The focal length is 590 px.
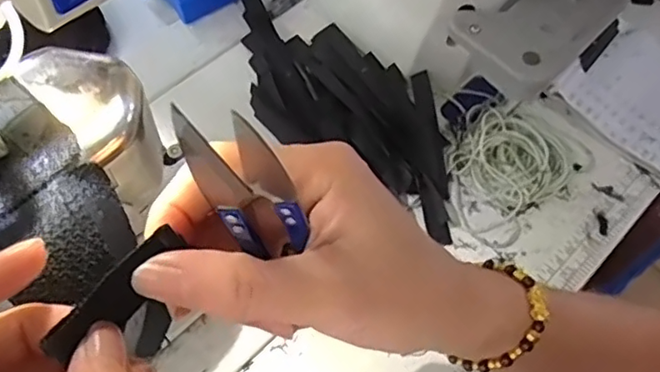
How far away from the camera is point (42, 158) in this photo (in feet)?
0.647

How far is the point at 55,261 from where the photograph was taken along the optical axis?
18.5cm

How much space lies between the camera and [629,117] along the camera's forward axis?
0.435 metres

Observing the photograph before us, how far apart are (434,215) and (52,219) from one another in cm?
26.1

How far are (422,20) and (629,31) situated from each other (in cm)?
19.3

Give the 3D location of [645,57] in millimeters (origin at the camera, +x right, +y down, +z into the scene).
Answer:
(244, -100, 456)

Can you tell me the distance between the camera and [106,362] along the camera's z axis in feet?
0.511

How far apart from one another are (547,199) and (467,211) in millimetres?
57

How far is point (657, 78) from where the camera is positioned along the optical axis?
447 mm

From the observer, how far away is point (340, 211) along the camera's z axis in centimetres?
18.5

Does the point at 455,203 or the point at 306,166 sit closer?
the point at 306,166

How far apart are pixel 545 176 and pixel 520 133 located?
0.122ft

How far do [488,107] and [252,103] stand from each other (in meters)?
0.174

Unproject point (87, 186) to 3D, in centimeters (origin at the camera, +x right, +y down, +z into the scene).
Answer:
(-8.4, 0.0, 20.4)

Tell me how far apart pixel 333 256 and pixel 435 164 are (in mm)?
246

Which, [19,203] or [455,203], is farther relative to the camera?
[455,203]

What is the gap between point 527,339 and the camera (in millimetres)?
237

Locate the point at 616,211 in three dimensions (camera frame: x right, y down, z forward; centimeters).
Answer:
(19.9, 1.8, 40.8)

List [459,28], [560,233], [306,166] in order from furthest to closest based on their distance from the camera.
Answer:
[560,233] > [459,28] > [306,166]

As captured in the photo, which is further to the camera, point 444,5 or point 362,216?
point 444,5

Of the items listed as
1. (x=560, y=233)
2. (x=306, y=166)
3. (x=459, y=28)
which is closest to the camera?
(x=306, y=166)

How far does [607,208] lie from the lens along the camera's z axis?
409 mm

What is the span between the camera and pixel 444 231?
39.5 centimetres
